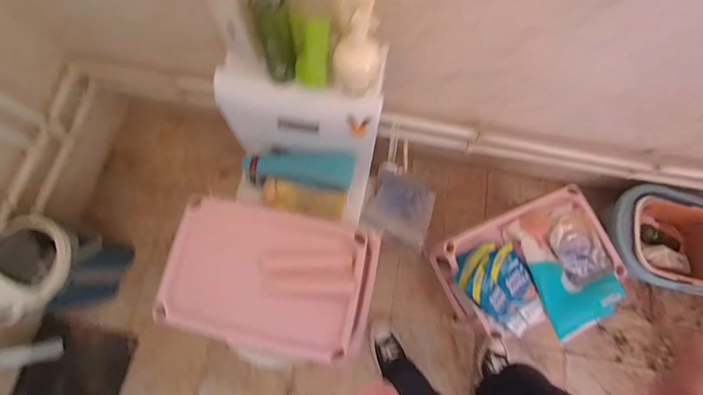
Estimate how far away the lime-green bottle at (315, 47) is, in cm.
65.1
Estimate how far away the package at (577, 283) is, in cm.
104.2
